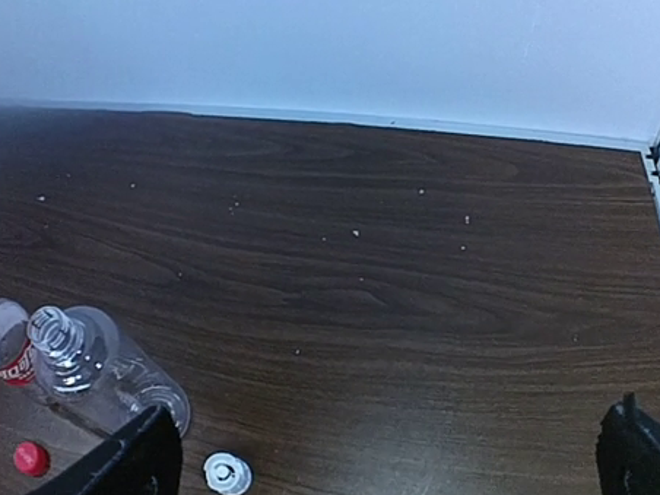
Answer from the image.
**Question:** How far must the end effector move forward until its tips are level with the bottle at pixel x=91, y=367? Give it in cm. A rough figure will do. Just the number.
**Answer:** 12

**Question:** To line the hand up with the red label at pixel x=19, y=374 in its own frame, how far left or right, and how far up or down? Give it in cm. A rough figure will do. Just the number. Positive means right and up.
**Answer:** [-29, -17]

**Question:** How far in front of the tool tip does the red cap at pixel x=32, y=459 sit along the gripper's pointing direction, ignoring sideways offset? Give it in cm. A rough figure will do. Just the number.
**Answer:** 12

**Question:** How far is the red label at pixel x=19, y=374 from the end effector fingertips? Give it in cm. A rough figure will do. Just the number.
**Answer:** 37

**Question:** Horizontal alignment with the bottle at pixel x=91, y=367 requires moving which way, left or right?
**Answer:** left

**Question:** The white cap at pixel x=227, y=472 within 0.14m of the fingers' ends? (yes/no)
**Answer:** No

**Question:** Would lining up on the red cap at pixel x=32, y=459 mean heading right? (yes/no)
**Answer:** No

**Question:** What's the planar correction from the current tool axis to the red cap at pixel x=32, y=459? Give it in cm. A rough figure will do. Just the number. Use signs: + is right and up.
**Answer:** [-31, -26]

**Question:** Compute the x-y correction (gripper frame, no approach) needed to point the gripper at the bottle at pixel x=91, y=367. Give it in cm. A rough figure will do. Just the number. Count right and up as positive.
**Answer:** [-18, -12]

